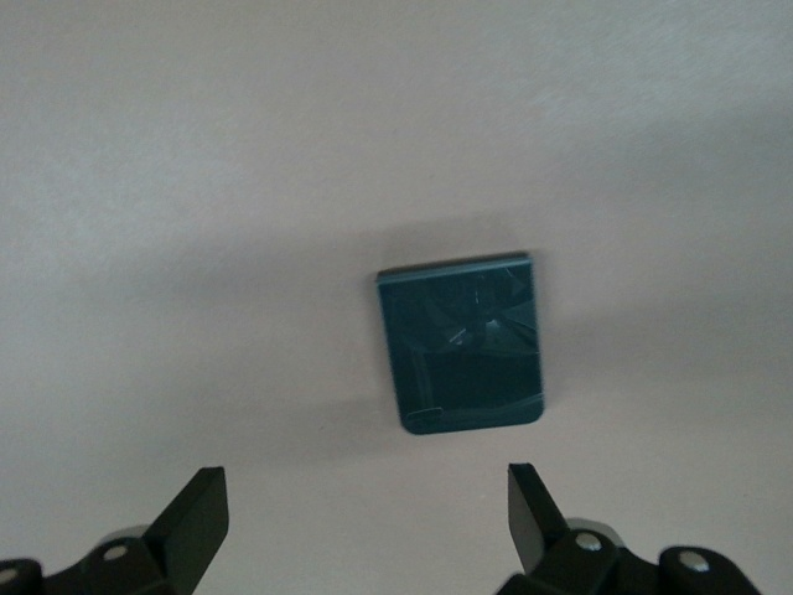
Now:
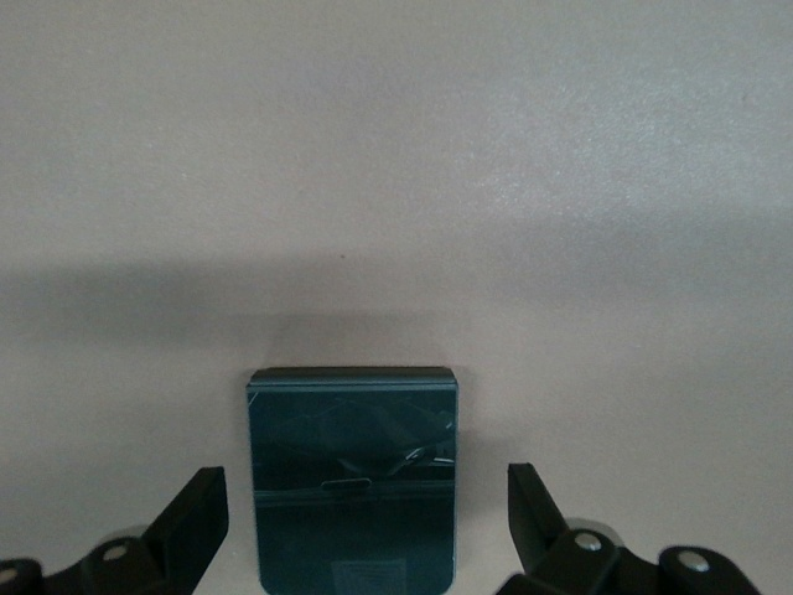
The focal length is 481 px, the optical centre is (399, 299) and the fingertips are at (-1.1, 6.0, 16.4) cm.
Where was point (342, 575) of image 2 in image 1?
[460, 415]
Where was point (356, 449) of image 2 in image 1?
[461, 318]
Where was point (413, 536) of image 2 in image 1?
[510, 381]
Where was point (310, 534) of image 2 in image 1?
[433, 386]
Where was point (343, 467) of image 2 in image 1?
[453, 333]
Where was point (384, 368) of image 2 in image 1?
[476, 257]
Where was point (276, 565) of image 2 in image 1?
[412, 411]
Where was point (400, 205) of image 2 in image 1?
[472, 128]
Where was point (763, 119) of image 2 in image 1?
[770, 6]
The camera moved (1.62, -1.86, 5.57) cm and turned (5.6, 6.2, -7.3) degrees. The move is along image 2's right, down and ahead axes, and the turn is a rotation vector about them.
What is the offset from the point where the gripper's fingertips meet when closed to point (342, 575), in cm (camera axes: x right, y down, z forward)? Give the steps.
Match in image 1: (460, 415)
Lens distortion: small
With the camera's turn undone = (460, 415) rotated by (-5.6, -6.2, 7.3) degrees = (390, 469)
Shift in y = 469 - 575 = -106 px
Pixels from centre = 469 - 299 = 170 px
Depth = (focal length * move down - pixels from centre * move ahead) / shift = (481 * (-1.86) - 170 * 5.57) / (-106) = (-894.66 - 946.9) / (-106) = -1841.56 / (-106) = 17.4 cm
Right of the camera = (x - centre x) * depth / focal length = (342 - 399) * 17.4 / 481 = -2.1 cm
Down from the camera = (y - centre y) * depth / focal length = (575 - 299) * 17.4 / 481 = 10.0 cm
From the fingertips = (right, down, depth) - fingertips = (-2.1, 10.0, 17.4) - (-1.1, 6.0, 16.4) = (-1.0, 4.0, 1.0) cm
If I closed now, would that point be between the fingertips? no
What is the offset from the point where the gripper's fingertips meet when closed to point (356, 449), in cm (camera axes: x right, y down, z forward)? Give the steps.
Match in image 1: (461, 318)
Lens distortion: small
With the camera's turn undone = (461, 318) rotated by (-5.6, -6.2, 7.3) degrees = (403, 369)
Shift in y = 369 - 449 = -80 px
Pixels from centre = 369 - 299 = 70 px
Depth = (focal length * move down - pixels from centre * move ahead) / shift = (481 * (-1.86) - 70 * 5.57) / (-80) = (-894.66 - 389.9) / (-80) = -1284.56 / (-80) = 16.1 cm
Right of the camera = (x - centre x) * depth / focal length = (356 - 399) * 16.1 / 481 = -1.4 cm
Down from the camera = (y - centre y) * depth / focal length = (449 - 299) * 16.1 / 481 = 5.0 cm
From the fingertips = (right, down, depth) - fingertips = (-1.4, 5.0, 16.1) - (-1.1, 6.0, 16.4) = (-0.3, -1.0, -0.3) cm
If I closed now, would that point be between the fingertips? yes
